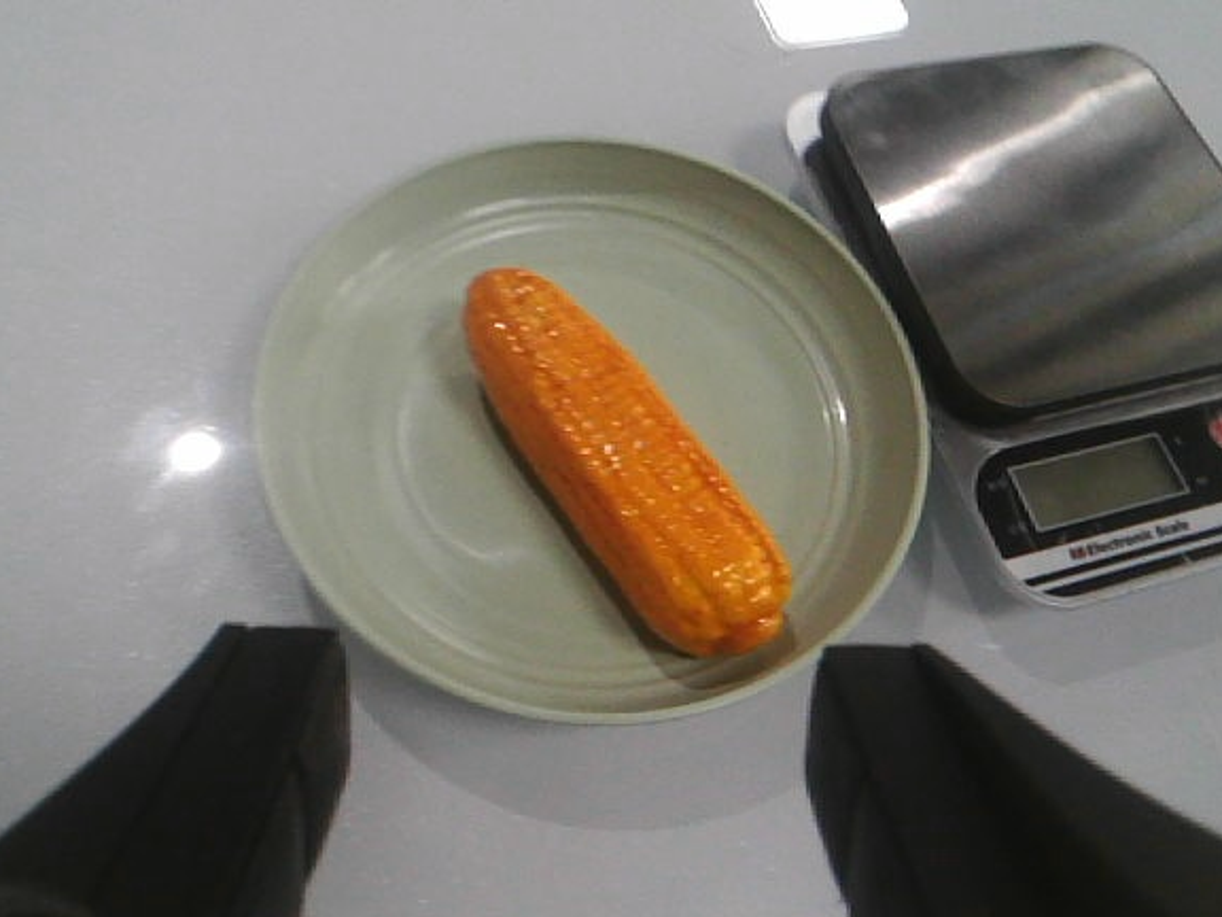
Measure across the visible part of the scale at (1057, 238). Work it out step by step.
Real span ≈ 19.1 cm
Edge pixels: (969, 60), (1205, 566)
Span in pixels = sqrt((1205 - 969)^2 + (566 - 60)^2) = 558 px
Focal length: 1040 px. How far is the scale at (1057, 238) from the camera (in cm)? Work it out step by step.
Depth = focal length * real span / span in pixels = 1040 * 19.1 / 558 = 35.6 cm
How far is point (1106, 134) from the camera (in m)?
0.366
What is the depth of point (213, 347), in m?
0.328
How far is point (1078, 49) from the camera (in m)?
0.385
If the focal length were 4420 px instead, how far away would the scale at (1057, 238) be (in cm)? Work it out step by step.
Depth = focal length * real span / span in pixels = 4420 * 19.1 / 558 = 151.3 cm
